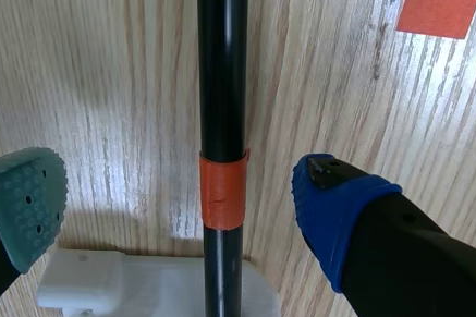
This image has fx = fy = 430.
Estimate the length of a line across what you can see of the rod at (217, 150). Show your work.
Physical span ≈ 1.1 cm
Edge pixels: (200, 150), (244, 150)
Apparent span = 244 − 200 = 44 px
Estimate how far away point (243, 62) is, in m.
0.100
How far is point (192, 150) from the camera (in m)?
0.139
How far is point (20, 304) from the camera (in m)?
0.180
